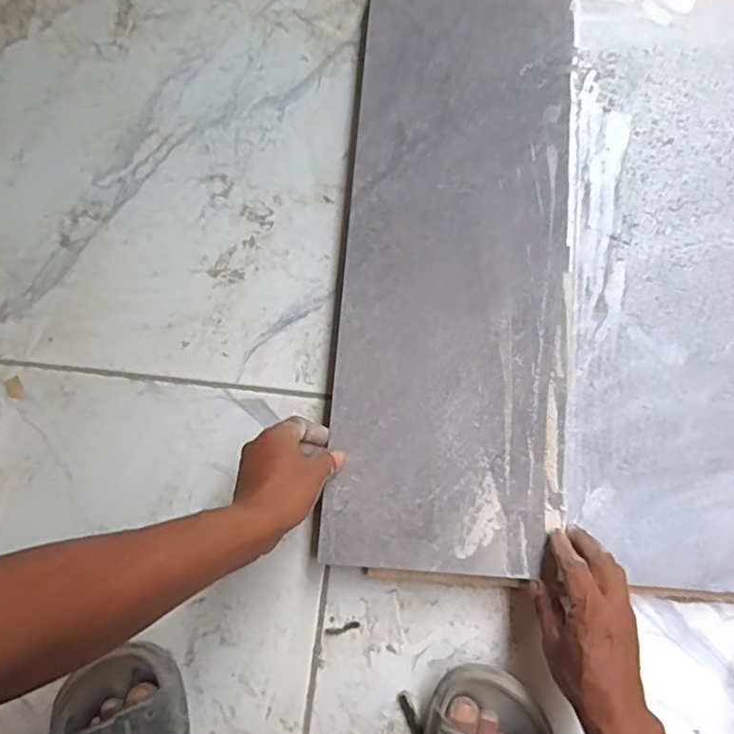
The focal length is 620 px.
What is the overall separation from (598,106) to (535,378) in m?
0.284

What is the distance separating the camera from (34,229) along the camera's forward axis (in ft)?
2.170

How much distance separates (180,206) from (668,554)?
56.8 cm

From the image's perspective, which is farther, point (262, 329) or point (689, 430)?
point (262, 329)

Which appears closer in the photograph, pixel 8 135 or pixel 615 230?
pixel 615 230

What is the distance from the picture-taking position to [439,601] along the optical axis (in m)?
0.540

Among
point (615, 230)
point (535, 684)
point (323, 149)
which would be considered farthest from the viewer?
point (323, 149)

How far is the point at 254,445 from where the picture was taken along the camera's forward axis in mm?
490

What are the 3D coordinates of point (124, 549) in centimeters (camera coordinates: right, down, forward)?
(-13.5, 10.2, 35.0)

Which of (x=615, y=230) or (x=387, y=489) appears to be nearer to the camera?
(x=387, y=489)

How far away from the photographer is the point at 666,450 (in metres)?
0.532

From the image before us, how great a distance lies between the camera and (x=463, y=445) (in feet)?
1.762

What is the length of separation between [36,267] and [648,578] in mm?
647

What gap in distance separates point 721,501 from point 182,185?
595 mm

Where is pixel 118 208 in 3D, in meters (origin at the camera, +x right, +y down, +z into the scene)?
(-0.250, -0.158, 0.665)

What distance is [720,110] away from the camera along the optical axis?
613 millimetres

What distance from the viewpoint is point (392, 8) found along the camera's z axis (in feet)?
2.158

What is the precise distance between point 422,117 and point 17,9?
1.513ft

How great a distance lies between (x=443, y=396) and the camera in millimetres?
551

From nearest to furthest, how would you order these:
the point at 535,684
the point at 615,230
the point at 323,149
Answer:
1. the point at 535,684
2. the point at 615,230
3. the point at 323,149

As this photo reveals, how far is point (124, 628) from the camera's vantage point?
0.357 m

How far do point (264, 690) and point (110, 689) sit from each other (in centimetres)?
12.5

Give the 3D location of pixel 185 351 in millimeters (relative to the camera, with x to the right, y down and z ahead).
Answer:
(-174, -13, 619)
